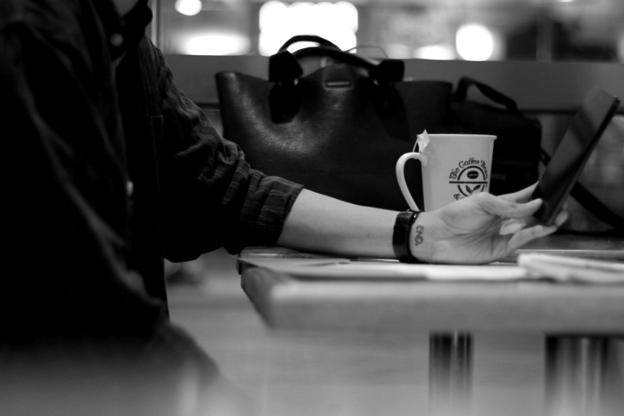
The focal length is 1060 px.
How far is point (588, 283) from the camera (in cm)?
101.4
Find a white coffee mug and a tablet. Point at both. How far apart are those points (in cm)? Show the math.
White coffee mug: pixel (449, 168), depth ≈ 140.4 cm
Tablet: pixel (573, 153), depth ≈ 116.4 cm
Offset across the image ≈ 10.6 cm
Depth offset = 140.4 - 116.4 = 24.0 cm
Distance = √(offset across the image² + depth offset²) = √(10.6² + 24.0²) = 26.2 cm
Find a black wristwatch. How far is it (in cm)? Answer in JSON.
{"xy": [404, 236], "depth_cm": 130.0}
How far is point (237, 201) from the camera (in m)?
1.453
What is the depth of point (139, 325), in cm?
103.0
